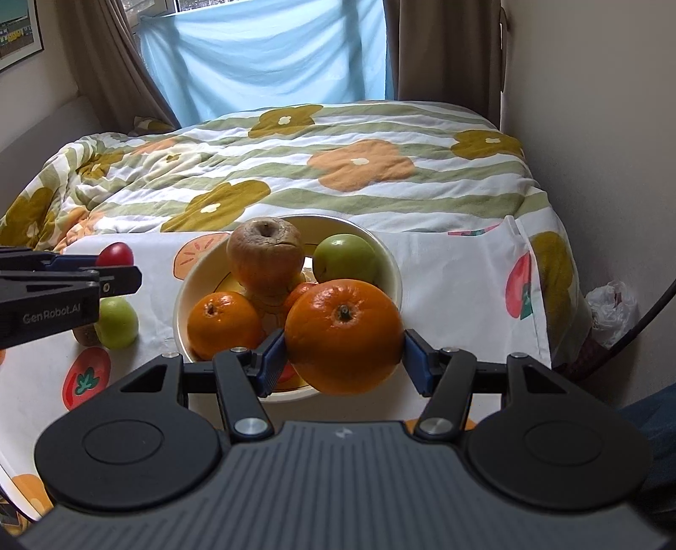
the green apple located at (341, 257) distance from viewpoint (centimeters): 26
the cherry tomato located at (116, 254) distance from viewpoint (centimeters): 17
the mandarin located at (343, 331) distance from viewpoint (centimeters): 12
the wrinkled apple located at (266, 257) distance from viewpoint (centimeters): 25
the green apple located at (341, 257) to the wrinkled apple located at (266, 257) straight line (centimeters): 6
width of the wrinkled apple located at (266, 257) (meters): 0.06
